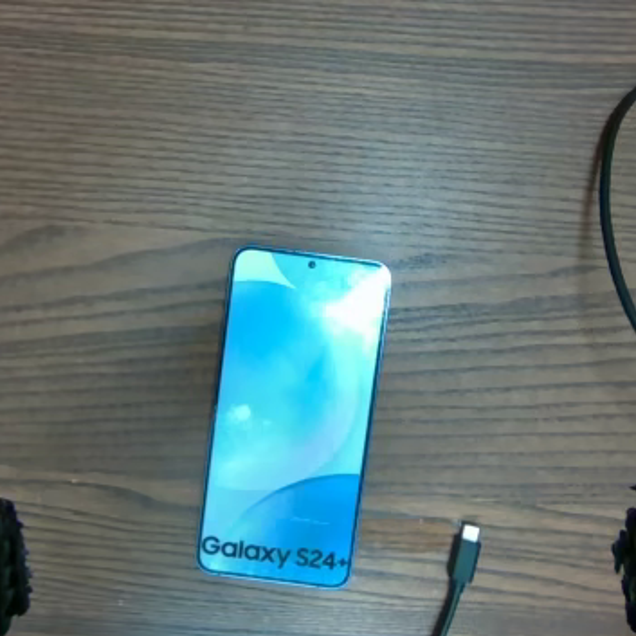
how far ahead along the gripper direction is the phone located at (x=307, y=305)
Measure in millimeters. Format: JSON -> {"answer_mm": 179}
